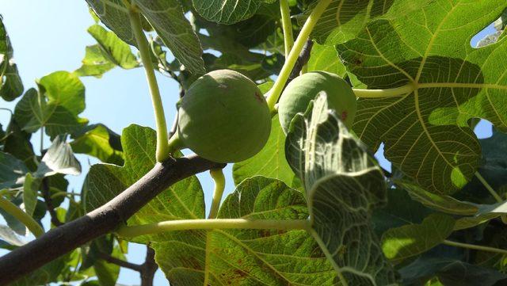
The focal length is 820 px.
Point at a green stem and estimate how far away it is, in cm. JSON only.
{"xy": [211, 225], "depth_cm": 40.8}
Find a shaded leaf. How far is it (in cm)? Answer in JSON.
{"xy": [131, 172], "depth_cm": 47.4}
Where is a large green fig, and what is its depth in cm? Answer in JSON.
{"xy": [224, 117], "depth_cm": 38.7}
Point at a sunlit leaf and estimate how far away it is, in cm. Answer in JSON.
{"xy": [53, 104], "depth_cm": 92.6}
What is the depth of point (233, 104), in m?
0.39
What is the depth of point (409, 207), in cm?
66.1
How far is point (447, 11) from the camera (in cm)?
49.3
